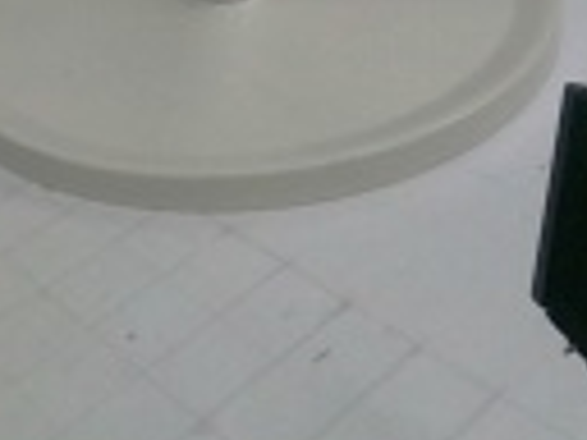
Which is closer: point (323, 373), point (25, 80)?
point (323, 373)
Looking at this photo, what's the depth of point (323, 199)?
27.5 centimetres
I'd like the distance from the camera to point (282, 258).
26.0 centimetres
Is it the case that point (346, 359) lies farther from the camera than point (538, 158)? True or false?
false
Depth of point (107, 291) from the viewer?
25.2 centimetres
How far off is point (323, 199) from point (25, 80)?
10.4 centimetres
